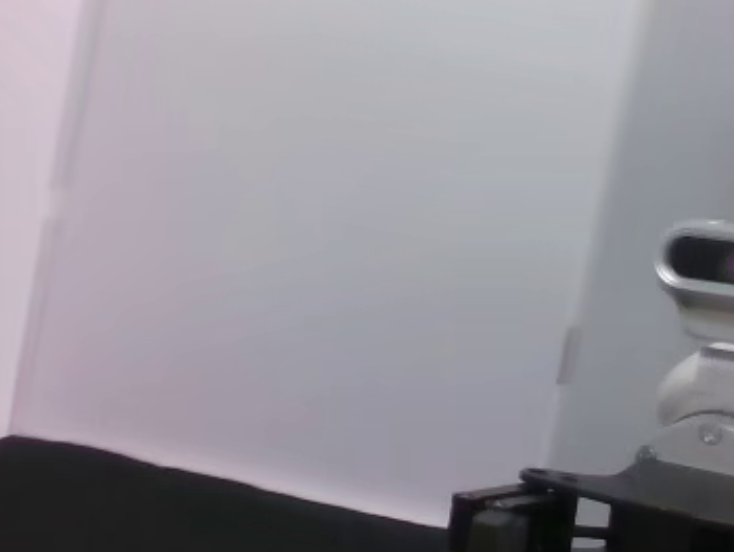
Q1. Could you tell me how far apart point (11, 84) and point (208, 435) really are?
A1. About 271 mm

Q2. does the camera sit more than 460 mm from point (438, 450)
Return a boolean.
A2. True

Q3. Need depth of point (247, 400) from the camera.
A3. About 891 mm

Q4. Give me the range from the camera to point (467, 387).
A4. About 889 mm

